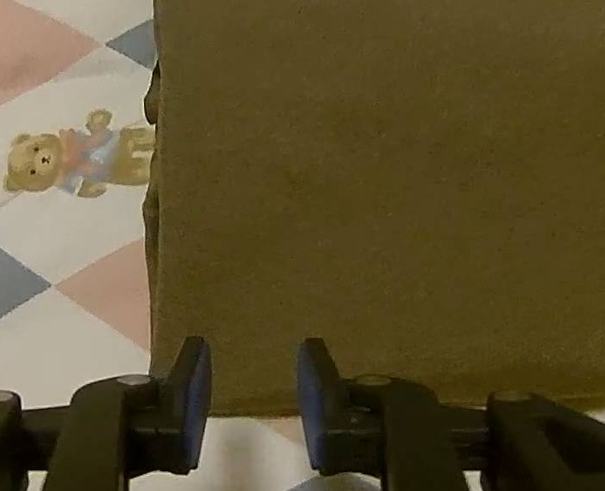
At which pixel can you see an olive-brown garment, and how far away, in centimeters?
[510,165], 24.3 centimeters

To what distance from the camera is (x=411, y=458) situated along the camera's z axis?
8.1 centimetres

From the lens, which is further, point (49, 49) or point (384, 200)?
point (49, 49)

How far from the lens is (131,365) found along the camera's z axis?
24.2 centimetres

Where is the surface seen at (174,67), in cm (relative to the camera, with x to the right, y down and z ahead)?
(-5.4, -7.5, 26.1)

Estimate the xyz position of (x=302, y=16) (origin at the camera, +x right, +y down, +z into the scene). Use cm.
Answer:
(0.1, -10.0, 26.9)

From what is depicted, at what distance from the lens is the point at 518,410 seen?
94 millimetres

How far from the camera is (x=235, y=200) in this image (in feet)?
0.78

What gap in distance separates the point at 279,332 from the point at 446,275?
0.207 ft

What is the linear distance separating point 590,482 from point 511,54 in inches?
8.95

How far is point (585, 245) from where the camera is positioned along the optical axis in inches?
9.30

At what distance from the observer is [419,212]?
0.24 m

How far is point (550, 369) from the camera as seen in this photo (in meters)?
0.22

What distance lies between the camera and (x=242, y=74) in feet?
0.85

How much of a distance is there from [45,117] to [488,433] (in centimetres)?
26.8

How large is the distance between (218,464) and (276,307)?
6.2cm

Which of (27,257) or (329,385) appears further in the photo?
(27,257)

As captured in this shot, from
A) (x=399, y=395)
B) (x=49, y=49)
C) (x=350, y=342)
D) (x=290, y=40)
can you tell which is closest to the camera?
(x=399, y=395)
